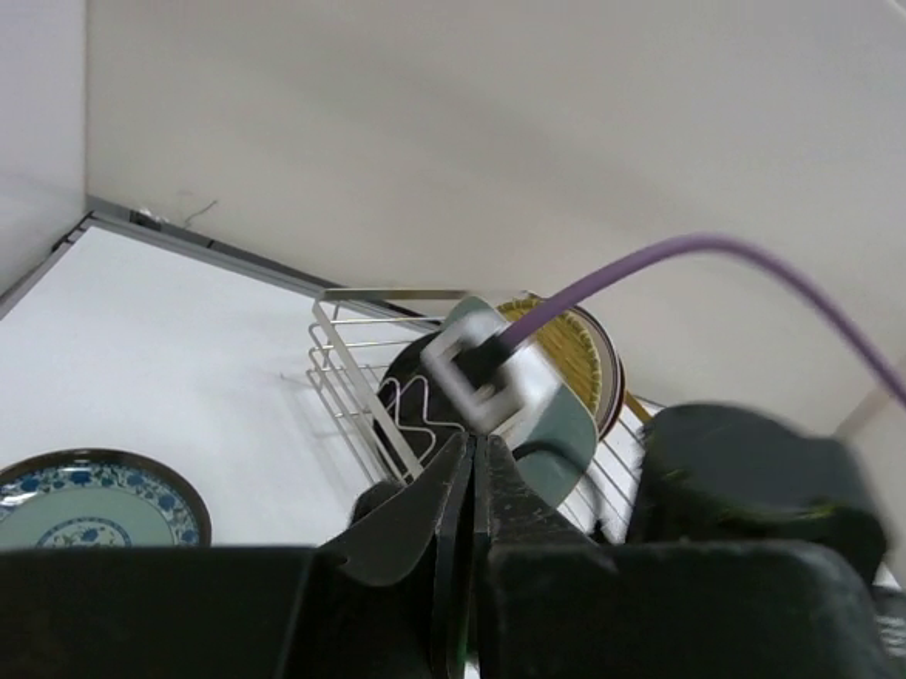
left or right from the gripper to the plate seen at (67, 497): left
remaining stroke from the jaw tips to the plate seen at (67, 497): 11.8 centimeters
